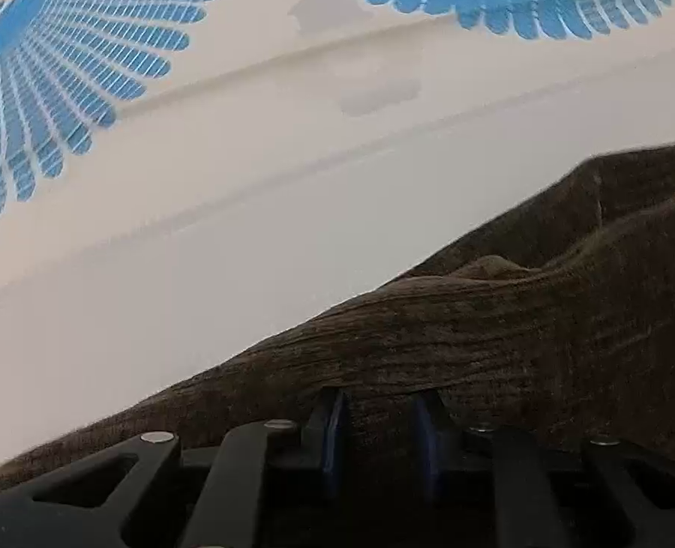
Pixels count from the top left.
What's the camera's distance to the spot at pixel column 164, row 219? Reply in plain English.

Looks like 8.0 inches.

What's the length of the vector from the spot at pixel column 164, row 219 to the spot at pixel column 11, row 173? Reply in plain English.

Roughly 3.2 inches in a straight line.

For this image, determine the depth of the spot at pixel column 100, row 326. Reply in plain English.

Roughly 7.4 inches.

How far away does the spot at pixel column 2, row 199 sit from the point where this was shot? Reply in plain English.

Depth: 8.1 inches.

